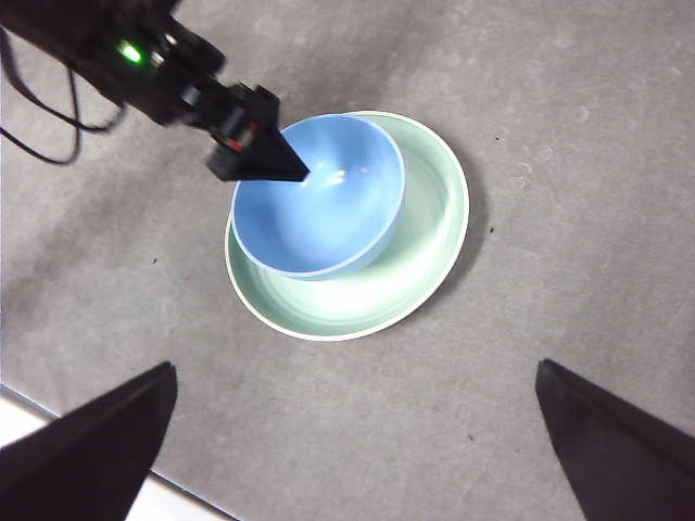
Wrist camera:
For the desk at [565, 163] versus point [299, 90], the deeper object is point [299, 90].
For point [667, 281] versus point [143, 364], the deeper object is point [143, 364].
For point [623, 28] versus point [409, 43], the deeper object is point [409, 43].
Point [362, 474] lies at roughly 327 mm from the camera.
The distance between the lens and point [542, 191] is 368 mm.
